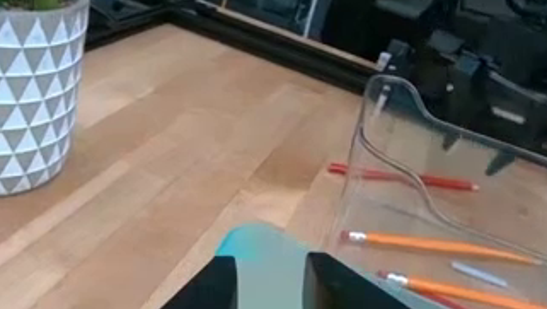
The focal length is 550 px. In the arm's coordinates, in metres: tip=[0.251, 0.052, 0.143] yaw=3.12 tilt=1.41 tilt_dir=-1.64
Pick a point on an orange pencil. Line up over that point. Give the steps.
Orange pencil: pixel (440, 244)
Where the gripper would land: below the picture
Offset right in the picture ≈ 0.209 m
Offset up in the picture ≈ 0.278 m
Picture right, in the arm's axes = (cos(yaw), sin(yaw)) = (cos(3.12), sin(3.12)) = (-1.000, 0.022)
Picture up, in the arm's axes = (-sin(yaw), cos(yaw)) = (-0.022, -1.000)
Move = offset right × picture right + offset up × picture up = 0.209 × (-1.000, 0.022) + 0.278 × (-0.022, -1.000) = (-0.215, -0.273) m
Goal = tip + move = (0.251, 0.052) + (-0.215, -0.273) = (0.036, -0.221) m
Length of the move = √((-0.215)² + (-0.273)²) = 0.347 m
Lined up to begin with (within 0.02 m)? 0.347 ≥ 0.02, so no
